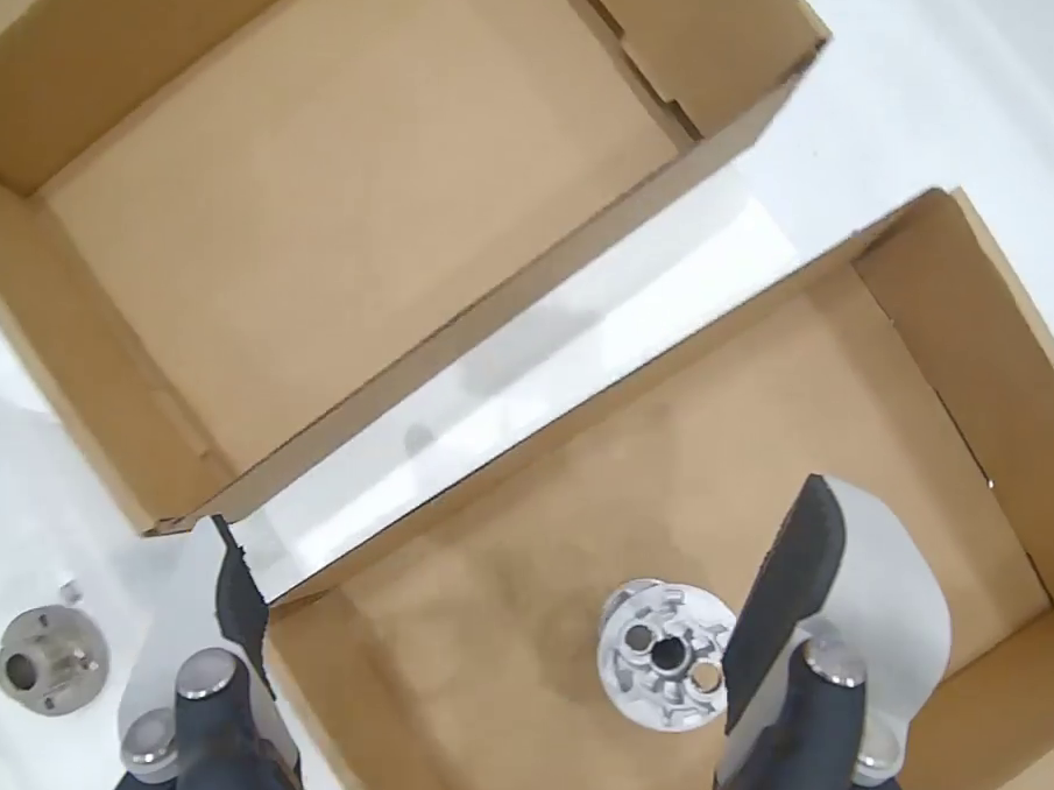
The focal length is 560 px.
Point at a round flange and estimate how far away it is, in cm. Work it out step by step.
Pixel: (50, 665)
Edges: (37, 713), (69, 607)
Size in the image = √((69 − 37)² + (713 − 607)²) = 111 px
Physical size ≈ 5.6 cm
Depth = focal length × physical size ÷ size in the image = 560 × 5.6 ÷ 111 = 28.3 cm
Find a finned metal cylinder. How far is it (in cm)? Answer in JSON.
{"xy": [666, 656], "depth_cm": 23.2}
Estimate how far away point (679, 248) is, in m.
0.272
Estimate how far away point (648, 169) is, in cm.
26.6
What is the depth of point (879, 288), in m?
0.259
